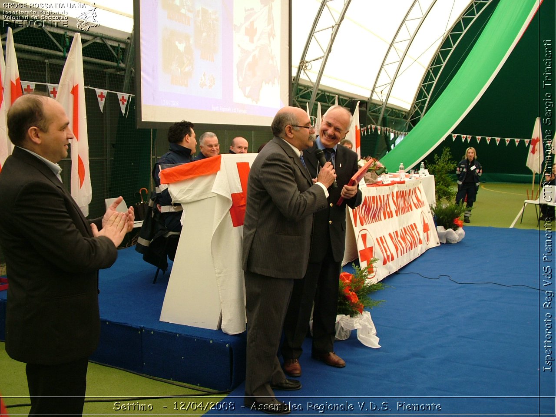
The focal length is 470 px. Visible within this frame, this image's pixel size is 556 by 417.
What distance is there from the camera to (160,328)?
9.46 feet

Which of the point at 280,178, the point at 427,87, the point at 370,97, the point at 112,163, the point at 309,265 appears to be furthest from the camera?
the point at 427,87

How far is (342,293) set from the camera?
3605 mm

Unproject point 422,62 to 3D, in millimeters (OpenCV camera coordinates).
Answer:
(5995, -6068, 19703)

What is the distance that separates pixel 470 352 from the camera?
3330 millimetres

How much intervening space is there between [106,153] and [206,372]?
220 inches

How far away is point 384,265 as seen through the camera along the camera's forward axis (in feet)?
17.4

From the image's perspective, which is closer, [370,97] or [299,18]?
[299,18]

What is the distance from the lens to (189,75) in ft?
14.9

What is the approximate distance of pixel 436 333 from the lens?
3686 mm

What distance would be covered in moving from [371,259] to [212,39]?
2.76m

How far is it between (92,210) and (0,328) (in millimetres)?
4000

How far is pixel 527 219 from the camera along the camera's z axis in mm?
9977

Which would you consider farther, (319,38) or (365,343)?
(319,38)

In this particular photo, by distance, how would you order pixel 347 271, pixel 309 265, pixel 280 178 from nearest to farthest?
1. pixel 280 178
2. pixel 309 265
3. pixel 347 271

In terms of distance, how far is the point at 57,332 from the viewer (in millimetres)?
1549

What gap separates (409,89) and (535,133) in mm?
10797

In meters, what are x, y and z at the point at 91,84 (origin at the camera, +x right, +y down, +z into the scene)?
(-2.88, -1.92, 7.35)

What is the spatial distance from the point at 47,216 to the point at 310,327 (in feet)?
8.24

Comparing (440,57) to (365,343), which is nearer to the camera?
(365,343)

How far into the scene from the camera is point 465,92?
28.6 feet

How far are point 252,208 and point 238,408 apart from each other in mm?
1066

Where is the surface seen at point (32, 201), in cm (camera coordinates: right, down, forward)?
(-76, -2, 147)
